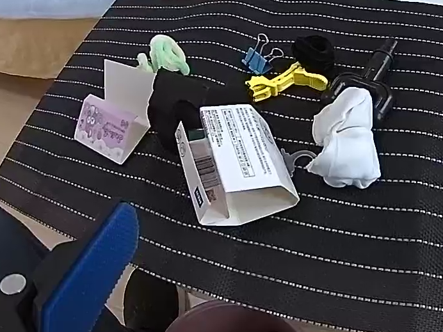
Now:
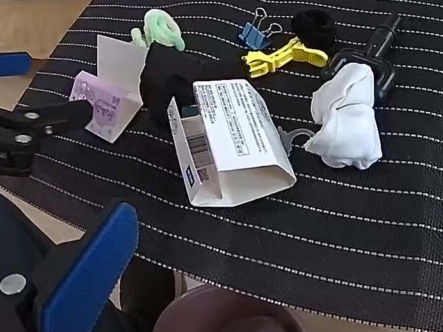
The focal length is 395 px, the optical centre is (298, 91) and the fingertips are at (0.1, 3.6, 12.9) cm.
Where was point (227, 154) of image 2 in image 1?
[234, 176]
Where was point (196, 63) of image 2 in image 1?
[202, 88]
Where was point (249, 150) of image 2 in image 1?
[254, 171]
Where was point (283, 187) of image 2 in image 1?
[287, 206]
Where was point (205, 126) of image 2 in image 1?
[211, 149]
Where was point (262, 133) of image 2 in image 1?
[267, 155]
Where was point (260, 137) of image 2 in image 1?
[264, 159]
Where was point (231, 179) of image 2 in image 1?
[238, 199]
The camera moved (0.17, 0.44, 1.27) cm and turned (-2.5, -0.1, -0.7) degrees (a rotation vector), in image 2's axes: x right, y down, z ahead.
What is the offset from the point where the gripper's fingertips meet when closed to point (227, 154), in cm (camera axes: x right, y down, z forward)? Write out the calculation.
Same point in image 1: (234, 176)
Lens distortion: small
With the camera's turn undone = (234, 176) rotated by (2.5, 0.1, 0.7) degrees = (234, 157)
Shift in x = 234 - 227 = 7 px, too small to triangulate
Depth: about 20.2 cm
Right of the camera = (x - centre x) * depth / focal length = (227 - 298) * 20.2 / 395 = -3.6 cm
Down from the camera = (y - centre y) * depth / focal length = (154 - 91) * 20.2 / 395 = 3.2 cm
From the fingertips = (right, down, depth) - fingertips = (-3.6, 3.2, 20.2) - (0.1, 3.6, 12.9) = (-3.7, -0.4, 7.3) cm
Is that point where the fingertips would close? no
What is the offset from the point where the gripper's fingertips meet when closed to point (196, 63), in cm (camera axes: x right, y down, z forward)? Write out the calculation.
Same point in image 1: (202, 88)
Lens distortion: small
With the camera's turn undone = (202, 88) rotated by (2.5, 0.1, 0.7) degrees = (203, 70)
Shift in x = 203 - 196 = 7 px, too small to triangulate
Depth: about 25.4 cm
Right of the camera = (x - centre x) * depth / focal length = (196 - 298) * 25.4 / 395 = -6.6 cm
Down from the camera = (y - centre y) * depth / focal length = (63 - 91) * 25.4 / 395 = -1.8 cm
From the fingertips = (right, down, depth) - fingertips = (-6.6, -1.8, 25.4) - (0.1, 3.6, 12.9) = (-6.7, -5.4, 12.5) cm
Is that point where the fingertips would close? no
